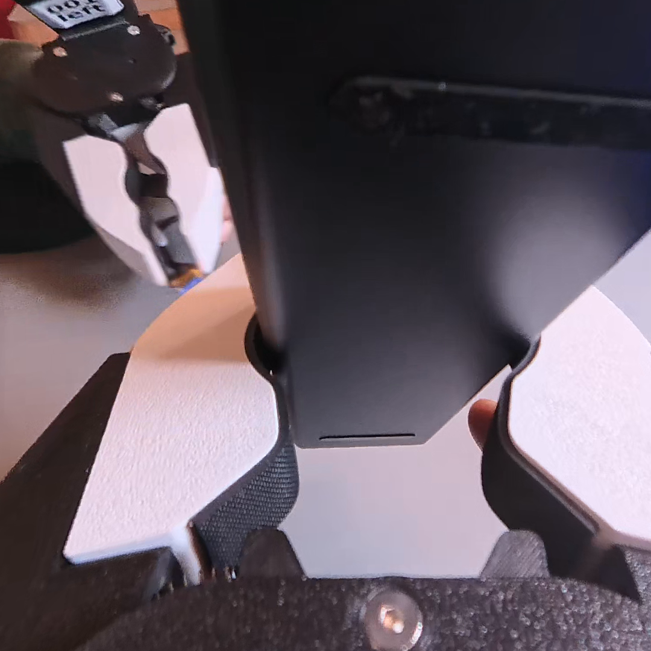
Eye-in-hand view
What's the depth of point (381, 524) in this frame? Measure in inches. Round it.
8
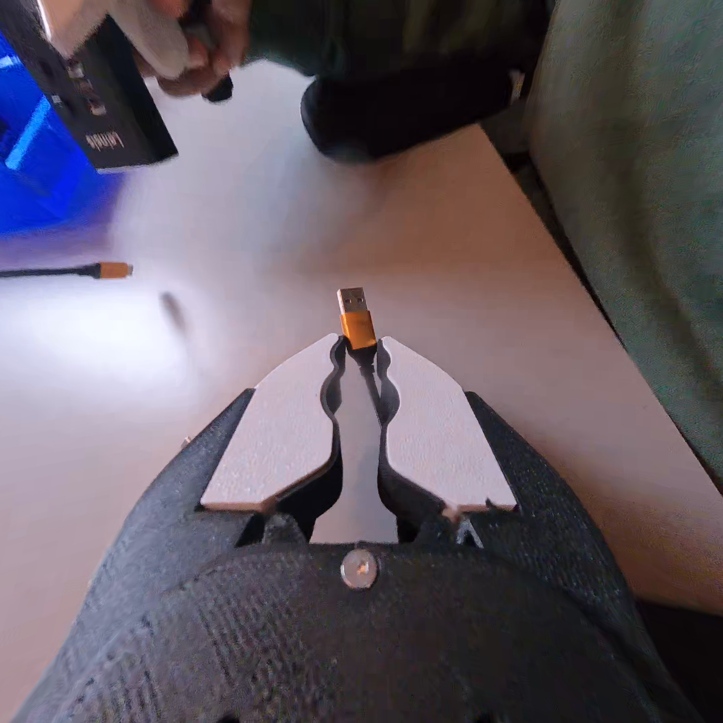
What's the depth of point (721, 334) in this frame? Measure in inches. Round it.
5
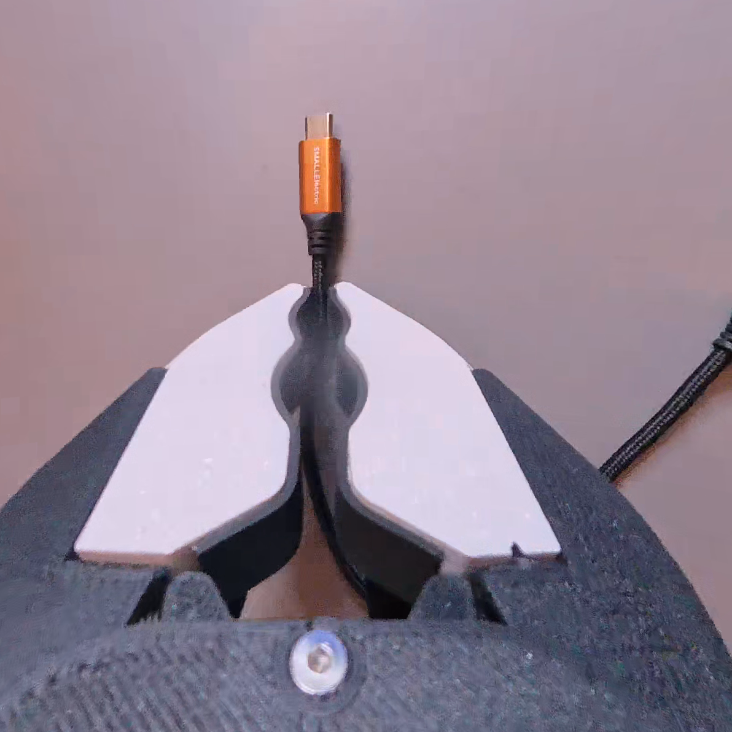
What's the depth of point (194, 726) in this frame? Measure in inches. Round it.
2
